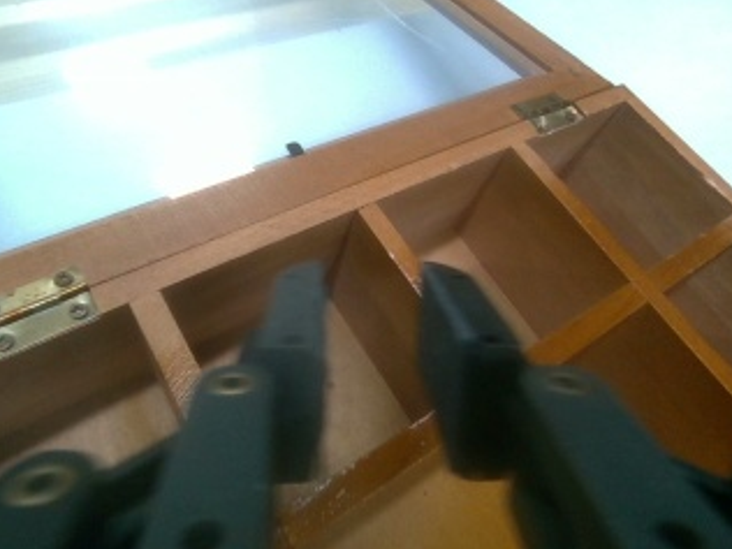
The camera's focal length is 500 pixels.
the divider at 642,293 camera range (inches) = 6
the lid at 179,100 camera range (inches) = 8
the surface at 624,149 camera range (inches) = 8
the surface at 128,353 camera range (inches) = 5
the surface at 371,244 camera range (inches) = 6
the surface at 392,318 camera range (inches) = 6
